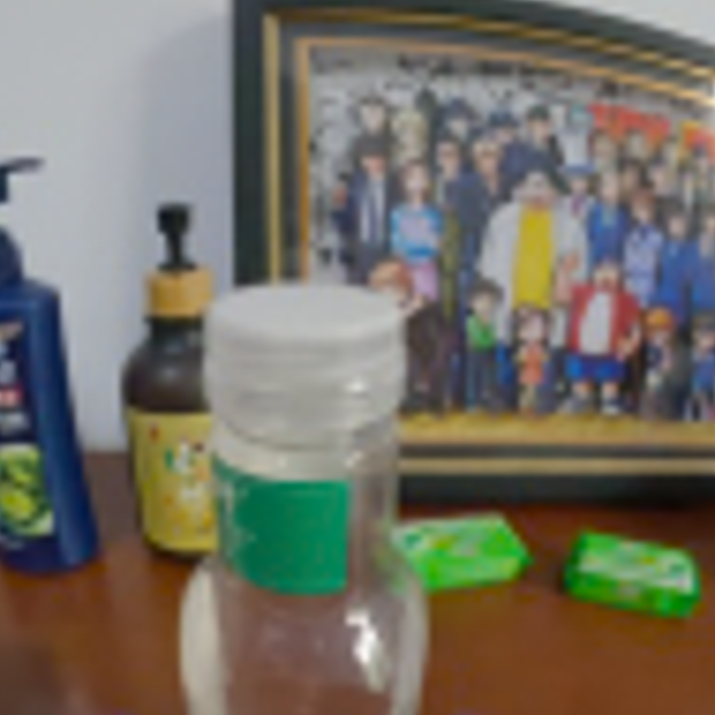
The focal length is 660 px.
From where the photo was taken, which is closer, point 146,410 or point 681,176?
point 146,410

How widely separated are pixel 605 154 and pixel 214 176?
0.880 feet

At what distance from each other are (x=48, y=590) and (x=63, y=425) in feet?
0.329

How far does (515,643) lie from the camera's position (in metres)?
0.314

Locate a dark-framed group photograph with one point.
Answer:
[583,222]

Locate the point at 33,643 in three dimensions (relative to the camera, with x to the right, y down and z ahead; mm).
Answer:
(-169, 145, 289)

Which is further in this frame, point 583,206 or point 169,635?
point 583,206

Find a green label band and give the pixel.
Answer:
(304, 583)

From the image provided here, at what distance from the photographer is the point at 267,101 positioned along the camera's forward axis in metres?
0.373

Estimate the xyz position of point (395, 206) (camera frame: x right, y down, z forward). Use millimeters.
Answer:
(24, -95, 405)

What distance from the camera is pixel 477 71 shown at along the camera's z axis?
15.43 inches

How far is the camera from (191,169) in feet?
1.460

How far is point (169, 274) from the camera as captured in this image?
33.8 cm

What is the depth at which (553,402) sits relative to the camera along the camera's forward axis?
0.435 m

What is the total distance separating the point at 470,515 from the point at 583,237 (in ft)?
0.660

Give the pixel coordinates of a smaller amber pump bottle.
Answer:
(176, 417)

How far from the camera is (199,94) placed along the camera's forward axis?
0.430m

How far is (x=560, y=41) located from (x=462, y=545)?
32.9 centimetres

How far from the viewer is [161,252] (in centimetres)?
45.8

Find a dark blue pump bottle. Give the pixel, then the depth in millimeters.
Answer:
[11, 380], 303 millimeters

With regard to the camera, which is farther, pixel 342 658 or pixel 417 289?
pixel 417 289
